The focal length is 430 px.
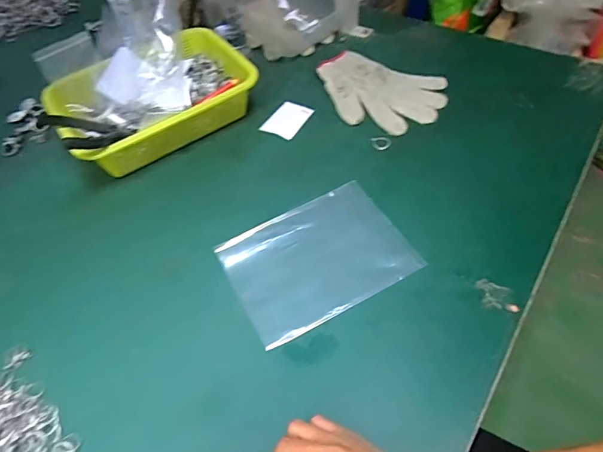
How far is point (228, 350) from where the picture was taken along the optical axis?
44.7 cm

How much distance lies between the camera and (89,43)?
0.615 meters

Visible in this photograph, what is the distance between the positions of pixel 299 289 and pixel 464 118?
35.6cm

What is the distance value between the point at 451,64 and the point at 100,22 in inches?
26.19

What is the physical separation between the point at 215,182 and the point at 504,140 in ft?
1.305

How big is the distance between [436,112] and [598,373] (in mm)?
1000

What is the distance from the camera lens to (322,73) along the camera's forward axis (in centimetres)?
70.8

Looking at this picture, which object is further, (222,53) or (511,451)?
(222,53)

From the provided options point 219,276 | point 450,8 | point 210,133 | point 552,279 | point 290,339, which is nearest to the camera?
point 290,339

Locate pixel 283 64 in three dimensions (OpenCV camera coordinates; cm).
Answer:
(-3.2, -28.3, 75.1)

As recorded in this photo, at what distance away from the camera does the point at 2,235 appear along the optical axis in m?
0.556

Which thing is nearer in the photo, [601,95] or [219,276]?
[219,276]

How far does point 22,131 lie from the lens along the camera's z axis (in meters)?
0.664

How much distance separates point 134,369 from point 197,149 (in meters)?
0.308

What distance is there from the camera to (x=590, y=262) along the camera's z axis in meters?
1.280

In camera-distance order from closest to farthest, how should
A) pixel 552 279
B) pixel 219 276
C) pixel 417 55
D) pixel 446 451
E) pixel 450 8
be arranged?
pixel 446 451
pixel 219 276
pixel 417 55
pixel 552 279
pixel 450 8

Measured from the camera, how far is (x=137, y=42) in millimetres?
643

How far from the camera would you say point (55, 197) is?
591 millimetres

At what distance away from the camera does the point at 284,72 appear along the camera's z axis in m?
0.734

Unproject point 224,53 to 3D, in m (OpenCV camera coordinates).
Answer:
(-0.118, -0.265, 0.659)

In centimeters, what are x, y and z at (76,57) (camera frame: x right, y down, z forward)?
(-31.9, -23.9, 60.8)

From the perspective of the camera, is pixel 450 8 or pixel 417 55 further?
pixel 450 8

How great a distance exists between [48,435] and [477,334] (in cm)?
42.7
